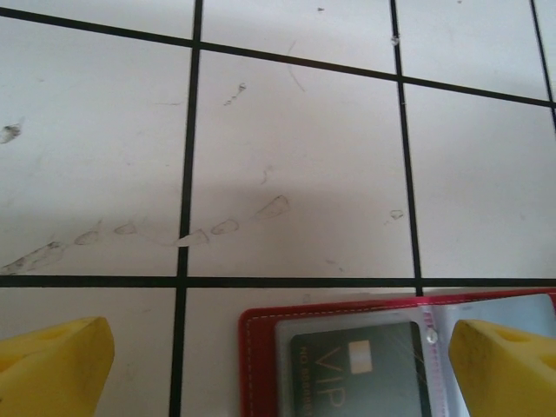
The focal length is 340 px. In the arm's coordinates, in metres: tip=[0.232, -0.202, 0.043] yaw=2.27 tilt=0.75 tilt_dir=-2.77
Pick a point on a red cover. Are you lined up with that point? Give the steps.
Red cover: pixel (257, 347)
Going straight down, the gripper lands at: (256, 326)
Gap right in the image ≈ 0.001 m
Gap up in the image ≈ -0.007 m
Image right, in the arm's axes = (cos(yaw), sin(yaw)) = (cos(2.27), sin(2.27)) = (-0.644, 0.765)
Image up, in the arm's axes = (-sin(yaw), cos(yaw)) = (-0.765, -0.644)
Move = gap right * image right + gap up * image up = 0.001 * (-0.644, 0.765) + (-0.007) * (-0.765, -0.644) = (0.005, 0.005) m
Target = tip + move = (0.232, -0.202) + (0.005, 0.005) = (0.237, -0.197) m
Distance to move = sqrt(0.005^2 + 0.005^2) = 0.007 m
Lined up (within 0.02 m)? 0.007 < 0.02, so yes
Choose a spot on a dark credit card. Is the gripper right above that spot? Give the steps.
Dark credit card: pixel (363, 371)
Going straight down, the gripper lands at: (256, 326)
Gap right in the image ≈ 0.038 m
Gap up in the image ≈ -0.017 m
Image right, in the arm's axes = (cos(yaw), sin(yaw)) = (cos(2.27), sin(2.27)) = (-0.644, 0.765)
Image up, in the arm's axes = (-sin(yaw), cos(yaw)) = (-0.765, -0.644)
Move = gap right * image right + gap up * image up = 0.038 * (-0.644, 0.765) + (-0.017) * (-0.765, -0.644) = (-0.011, 0.040) m
Target = tip + move = (0.232, -0.202) + (-0.011, 0.040) = (0.221, -0.162) m
Distance to move = sqrt((-0.011)^2 + 0.040^2) = 0.041 m
Lined up (within 0.02 m)? 0.041 >= 0.02, so no
